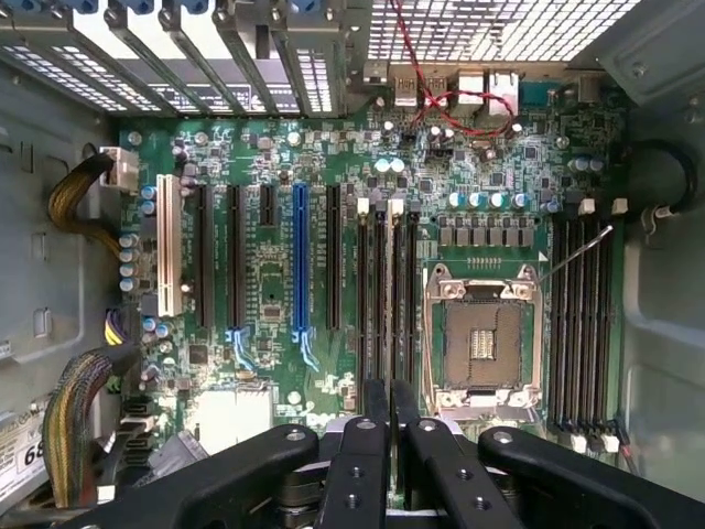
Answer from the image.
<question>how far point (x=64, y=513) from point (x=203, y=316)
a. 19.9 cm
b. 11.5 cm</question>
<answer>b</answer>
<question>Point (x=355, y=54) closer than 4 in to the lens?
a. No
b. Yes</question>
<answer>a</answer>
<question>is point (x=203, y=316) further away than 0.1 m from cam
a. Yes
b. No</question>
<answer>a</answer>
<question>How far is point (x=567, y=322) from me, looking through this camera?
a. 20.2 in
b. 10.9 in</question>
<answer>b</answer>
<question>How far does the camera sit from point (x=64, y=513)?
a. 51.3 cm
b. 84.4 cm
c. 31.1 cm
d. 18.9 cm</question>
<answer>d</answer>
